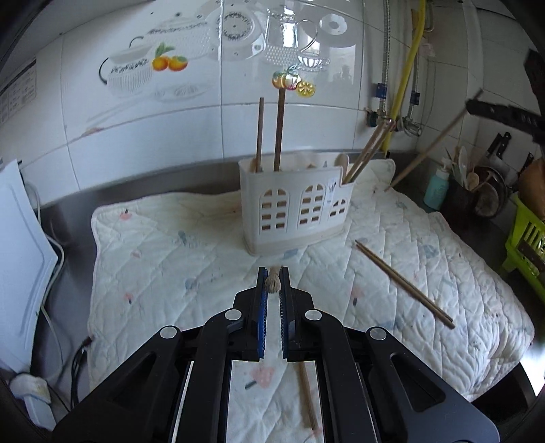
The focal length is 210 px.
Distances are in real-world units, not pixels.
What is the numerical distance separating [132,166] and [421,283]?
1.874 ft

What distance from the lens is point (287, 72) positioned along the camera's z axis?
34.3 centimetres

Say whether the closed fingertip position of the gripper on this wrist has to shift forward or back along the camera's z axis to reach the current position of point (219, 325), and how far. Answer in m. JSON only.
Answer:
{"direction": "back", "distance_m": 0.060}

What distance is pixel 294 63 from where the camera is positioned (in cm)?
33.6

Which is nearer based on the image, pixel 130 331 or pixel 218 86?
pixel 130 331

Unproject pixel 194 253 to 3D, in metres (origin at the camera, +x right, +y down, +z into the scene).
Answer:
(-0.136, 0.055, 0.337)

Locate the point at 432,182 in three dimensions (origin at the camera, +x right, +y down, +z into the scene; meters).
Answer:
(0.477, -0.115, 0.494)

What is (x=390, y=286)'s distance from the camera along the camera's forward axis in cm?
28.6

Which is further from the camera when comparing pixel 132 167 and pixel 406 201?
pixel 406 201

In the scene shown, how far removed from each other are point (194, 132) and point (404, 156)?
2.005 feet

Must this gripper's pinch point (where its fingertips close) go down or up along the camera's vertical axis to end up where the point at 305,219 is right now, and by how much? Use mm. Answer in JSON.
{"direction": "up", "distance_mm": 36}

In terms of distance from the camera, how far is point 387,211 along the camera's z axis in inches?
18.38

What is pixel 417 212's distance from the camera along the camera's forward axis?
0.469 m

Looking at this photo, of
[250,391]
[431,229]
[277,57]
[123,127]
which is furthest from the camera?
[431,229]

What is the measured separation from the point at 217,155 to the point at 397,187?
56.2cm

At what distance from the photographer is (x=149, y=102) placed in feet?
0.922

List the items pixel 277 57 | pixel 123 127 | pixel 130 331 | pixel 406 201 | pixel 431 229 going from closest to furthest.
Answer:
pixel 130 331
pixel 123 127
pixel 277 57
pixel 431 229
pixel 406 201

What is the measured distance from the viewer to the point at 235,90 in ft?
1.088

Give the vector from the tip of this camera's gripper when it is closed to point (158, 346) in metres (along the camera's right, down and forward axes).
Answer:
(-0.040, 0.009, -0.076)

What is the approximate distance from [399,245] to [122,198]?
0.557m

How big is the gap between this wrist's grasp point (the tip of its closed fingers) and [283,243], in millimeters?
216

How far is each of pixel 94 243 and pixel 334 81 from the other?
0.639m

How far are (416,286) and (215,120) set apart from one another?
46.4 cm

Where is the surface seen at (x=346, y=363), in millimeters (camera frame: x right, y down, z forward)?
(22, 44, 51)

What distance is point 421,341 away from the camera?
200 millimetres

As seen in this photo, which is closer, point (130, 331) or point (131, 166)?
point (130, 331)

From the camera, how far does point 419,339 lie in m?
0.203
